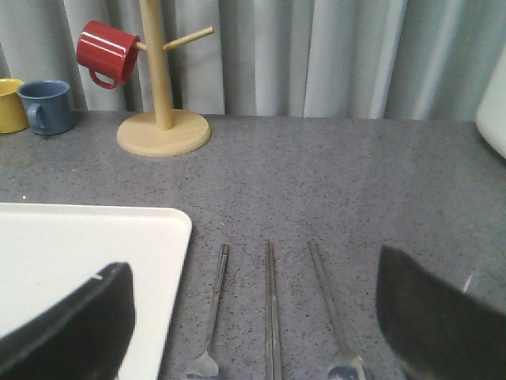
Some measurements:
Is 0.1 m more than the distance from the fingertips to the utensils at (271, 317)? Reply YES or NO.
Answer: NO
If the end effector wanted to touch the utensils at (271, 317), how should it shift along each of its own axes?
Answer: 0.014 m right; 0.168 m down; 0.189 m forward
